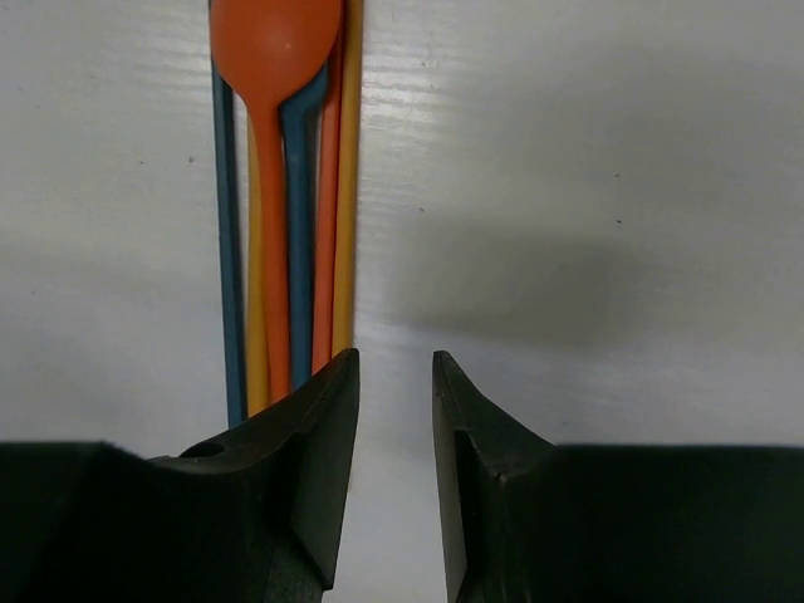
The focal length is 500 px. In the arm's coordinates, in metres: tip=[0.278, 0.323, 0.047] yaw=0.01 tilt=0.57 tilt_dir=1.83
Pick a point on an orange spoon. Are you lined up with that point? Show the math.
Orange spoon: at (274, 38)
Going straight down, the gripper lands at: (409, 329)
Gap right in the picture: about -0.033 m
Gap up in the picture: about 0.090 m
Picture right, in the arm's axes = (cos(yaw), sin(yaw)) = (cos(0.01), sin(0.01)) = (1.000, 0.010)
Picture up, in the arm's axes = (-sin(yaw), cos(yaw)) = (-0.010, 1.000)
Move = gap right * picture right + gap up * picture up = -0.033 * (1.000, 0.010) + 0.090 * (-0.010, 1.000) = (-0.034, 0.090) m
New position = tip + move = (0.278, 0.323) + (-0.034, 0.090) = (0.244, 0.413) m
Length of the move = sqrt((-0.034)^2 + 0.090^2) = 0.096 m
Lined up (within 0.02 m)? 0.096 >= 0.02, so no
